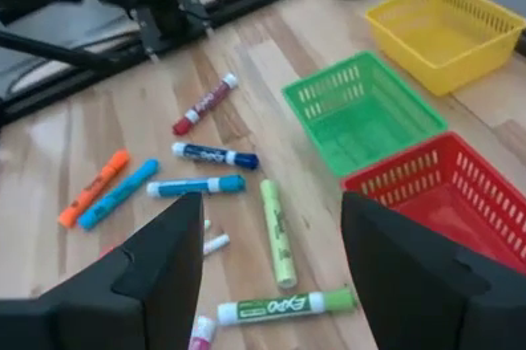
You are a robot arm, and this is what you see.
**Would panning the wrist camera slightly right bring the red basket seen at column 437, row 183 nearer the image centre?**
Yes

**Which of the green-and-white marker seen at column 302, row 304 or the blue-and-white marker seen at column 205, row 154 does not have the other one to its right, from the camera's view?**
The green-and-white marker

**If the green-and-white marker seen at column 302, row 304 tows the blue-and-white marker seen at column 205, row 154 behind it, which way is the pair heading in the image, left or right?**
Right

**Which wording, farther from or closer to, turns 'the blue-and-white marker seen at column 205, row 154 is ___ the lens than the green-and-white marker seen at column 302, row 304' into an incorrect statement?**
Closer to

